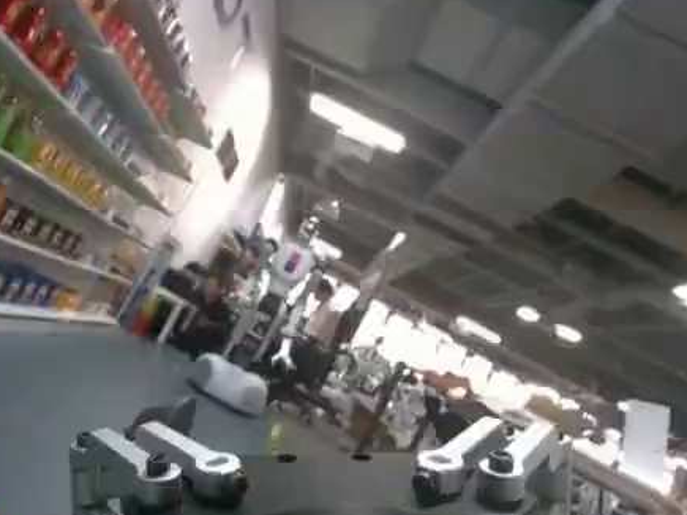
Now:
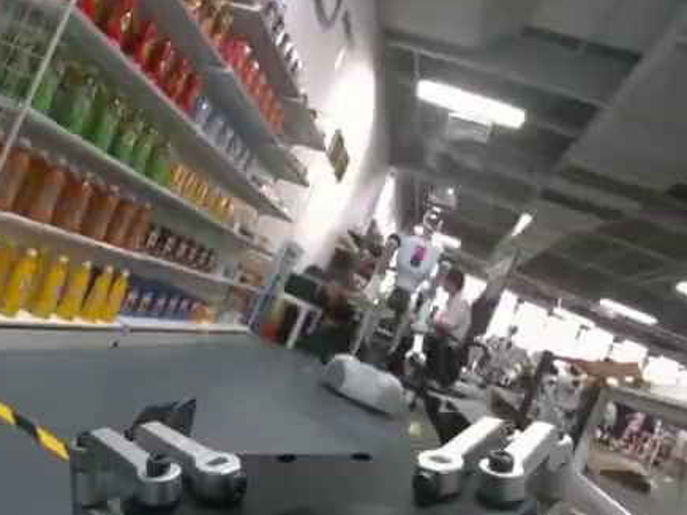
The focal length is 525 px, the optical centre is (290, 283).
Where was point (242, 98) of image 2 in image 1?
[124, 82]
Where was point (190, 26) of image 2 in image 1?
out of view
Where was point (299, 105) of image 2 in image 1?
[186, 98]
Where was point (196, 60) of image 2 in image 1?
[73, 35]
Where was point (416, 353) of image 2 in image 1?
[282, 356]
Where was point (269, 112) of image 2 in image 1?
[153, 101]
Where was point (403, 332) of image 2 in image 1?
[272, 335]
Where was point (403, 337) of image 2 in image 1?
[272, 340]
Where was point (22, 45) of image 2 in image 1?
out of view
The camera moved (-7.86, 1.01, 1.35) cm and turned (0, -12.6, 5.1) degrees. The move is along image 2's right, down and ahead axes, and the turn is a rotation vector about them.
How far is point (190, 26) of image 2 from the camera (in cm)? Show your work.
In image 1: out of view, so can't triangulate
Depth: about 194.7 cm
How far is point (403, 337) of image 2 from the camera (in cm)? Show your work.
In image 1: (272, 340)
Lens distortion: small
Without the rotation = (272, 340) rotated by (0, 12.6, -5.1) degrees = (394, 337)
Shift in x = 394 - 403 = -9 px, too small to triangulate
Depth: about 416.4 cm
